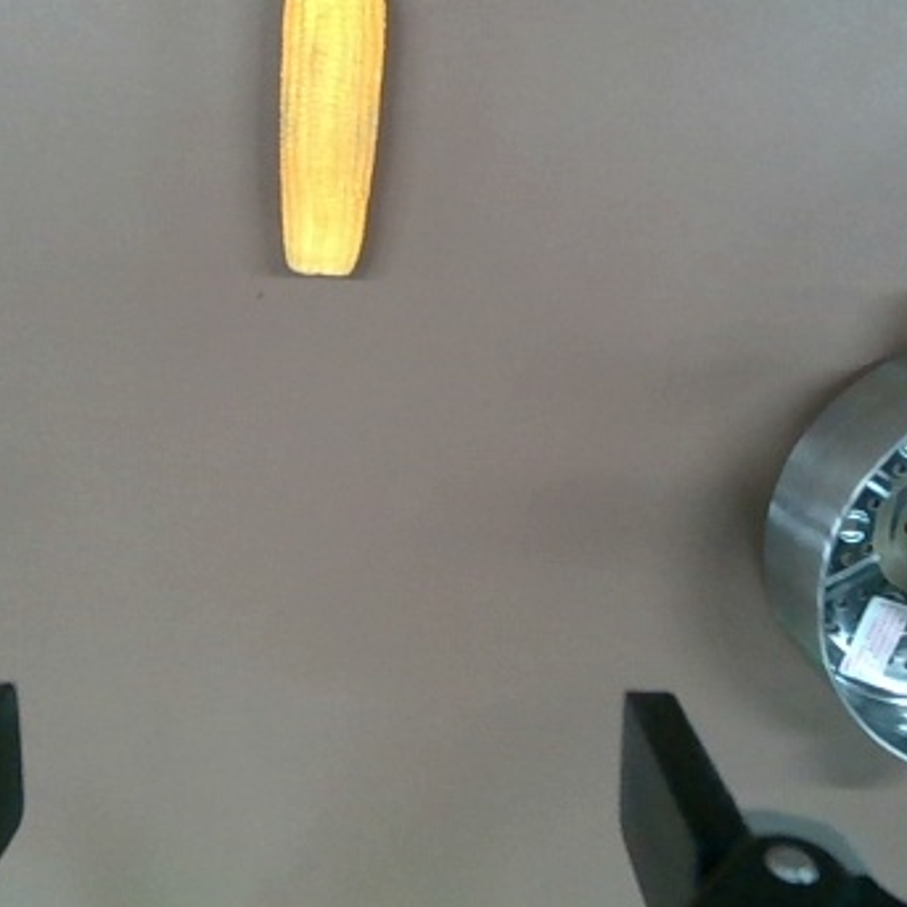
How much approach distance remains between the fingertips and the corn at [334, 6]?
[A] 171 mm
[B] 352 mm
[C] 83 mm
B
wrist camera: gripper needs up or down to point at the corn?
[A] down
[B] up
B
